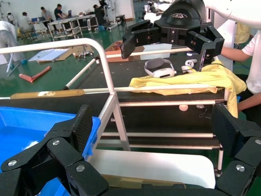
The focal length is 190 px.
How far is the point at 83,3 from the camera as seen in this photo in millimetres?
6523

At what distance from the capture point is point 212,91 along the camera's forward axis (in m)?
1.073

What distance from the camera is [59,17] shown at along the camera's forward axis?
6.709 metres

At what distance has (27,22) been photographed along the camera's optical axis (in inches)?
263.34

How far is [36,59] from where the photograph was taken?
4993 mm

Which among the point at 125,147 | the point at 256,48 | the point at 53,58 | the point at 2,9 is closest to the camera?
the point at 125,147

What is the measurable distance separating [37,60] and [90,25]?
269.2cm

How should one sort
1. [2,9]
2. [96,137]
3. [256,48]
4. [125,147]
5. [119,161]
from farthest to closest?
[2,9]
[256,48]
[125,147]
[119,161]
[96,137]

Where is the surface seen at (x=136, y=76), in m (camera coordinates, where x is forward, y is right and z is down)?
(1.443, 0.045, -0.163)

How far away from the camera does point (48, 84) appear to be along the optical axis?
3.788m

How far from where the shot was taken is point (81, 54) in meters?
5.026

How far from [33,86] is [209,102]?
352.5 cm

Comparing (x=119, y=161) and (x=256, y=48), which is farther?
(x=256, y=48)

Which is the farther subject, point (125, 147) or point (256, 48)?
point (256, 48)

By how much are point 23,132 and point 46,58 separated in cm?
491.3

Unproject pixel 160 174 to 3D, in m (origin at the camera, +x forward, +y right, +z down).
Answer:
(0.690, 0.113, 0.285)

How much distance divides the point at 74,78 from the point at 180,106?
0.919 metres

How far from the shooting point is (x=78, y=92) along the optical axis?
2.803 feet

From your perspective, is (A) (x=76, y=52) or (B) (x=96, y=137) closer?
(B) (x=96, y=137)

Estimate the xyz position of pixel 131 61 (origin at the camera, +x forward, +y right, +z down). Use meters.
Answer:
(1.786, 0.015, -0.344)

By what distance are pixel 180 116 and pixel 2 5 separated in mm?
7371

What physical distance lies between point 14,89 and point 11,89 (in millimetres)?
80

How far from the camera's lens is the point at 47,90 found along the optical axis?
3557 mm
